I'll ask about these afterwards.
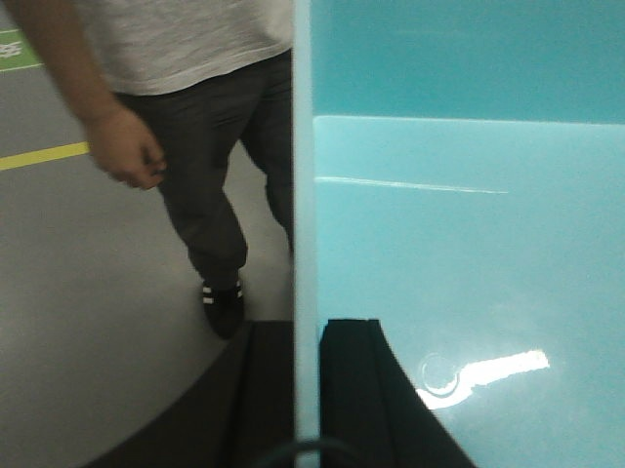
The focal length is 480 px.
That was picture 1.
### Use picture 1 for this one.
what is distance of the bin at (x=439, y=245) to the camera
218mm.

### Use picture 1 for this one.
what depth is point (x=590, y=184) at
225mm.

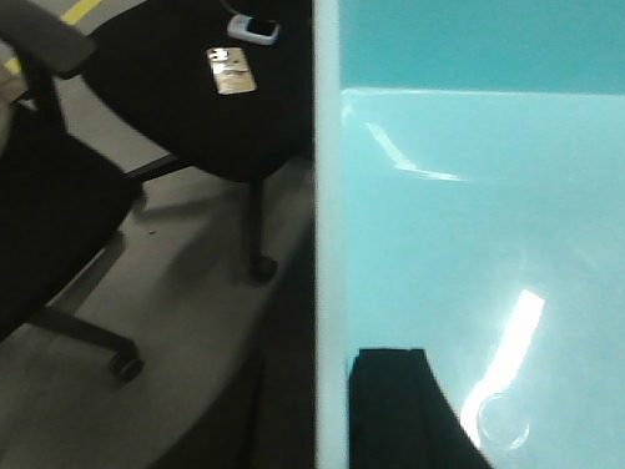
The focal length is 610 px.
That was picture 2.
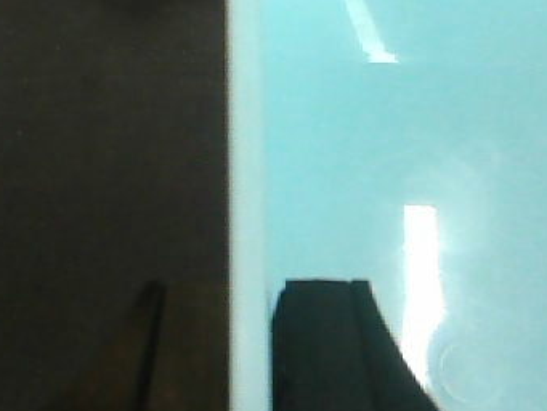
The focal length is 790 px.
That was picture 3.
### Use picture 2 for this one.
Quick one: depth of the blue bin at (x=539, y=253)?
210mm.

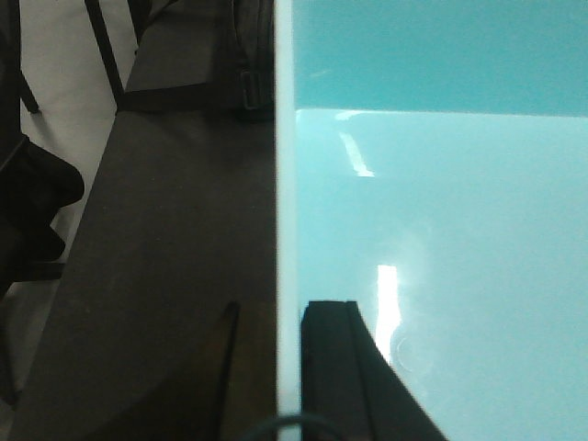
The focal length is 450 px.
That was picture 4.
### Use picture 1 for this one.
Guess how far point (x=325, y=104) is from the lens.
253mm.

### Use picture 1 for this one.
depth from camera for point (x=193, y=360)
1239mm.

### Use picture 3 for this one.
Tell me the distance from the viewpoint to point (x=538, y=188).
197mm.

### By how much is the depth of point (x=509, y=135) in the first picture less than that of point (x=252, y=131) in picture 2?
857mm.

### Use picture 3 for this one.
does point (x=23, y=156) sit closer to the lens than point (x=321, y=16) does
Nope.

